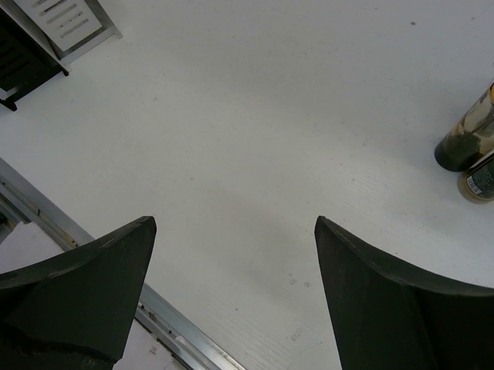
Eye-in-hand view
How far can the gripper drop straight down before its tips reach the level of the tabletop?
204 millimetres.
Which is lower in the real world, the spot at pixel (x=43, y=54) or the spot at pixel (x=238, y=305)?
The spot at pixel (x=238, y=305).
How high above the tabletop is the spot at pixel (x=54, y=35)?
53 millimetres.
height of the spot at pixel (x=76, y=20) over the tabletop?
54 millimetres.
